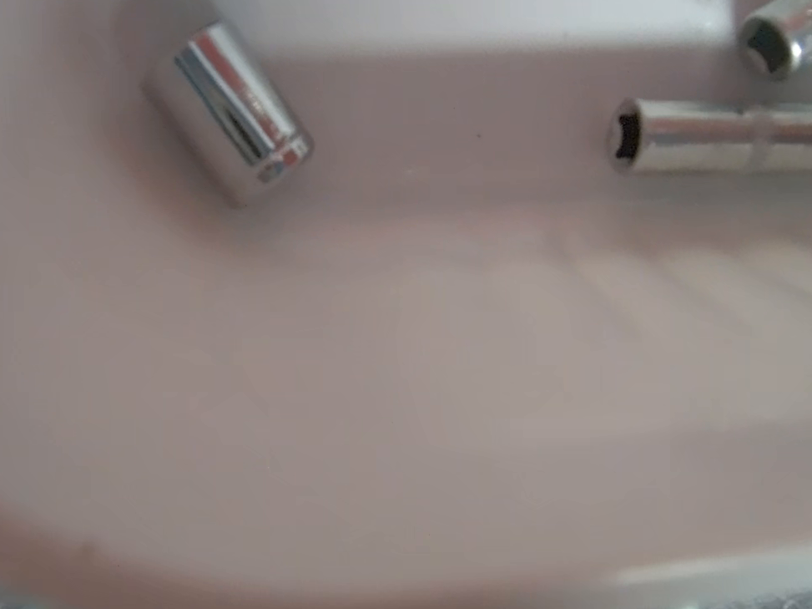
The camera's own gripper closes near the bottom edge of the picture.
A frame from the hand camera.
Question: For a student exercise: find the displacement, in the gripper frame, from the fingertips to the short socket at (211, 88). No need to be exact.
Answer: 3 centimeters left, 7 centimeters up, 2 centimeters forward.

